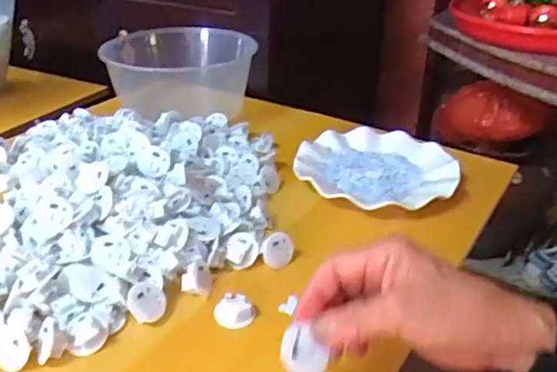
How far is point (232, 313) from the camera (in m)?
0.449
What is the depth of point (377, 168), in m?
0.649
